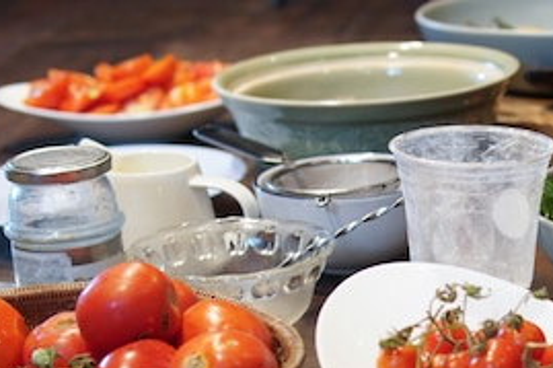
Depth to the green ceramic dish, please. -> 1.65 meters
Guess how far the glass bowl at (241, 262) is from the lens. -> 1.33 meters
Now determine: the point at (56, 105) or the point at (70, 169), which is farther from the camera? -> the point at (56, 105)
